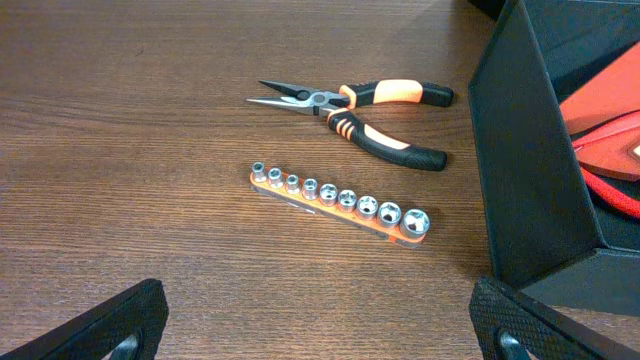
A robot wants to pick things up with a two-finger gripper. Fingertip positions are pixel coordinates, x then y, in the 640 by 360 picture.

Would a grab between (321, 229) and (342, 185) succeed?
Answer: Yes

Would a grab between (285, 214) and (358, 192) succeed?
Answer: No

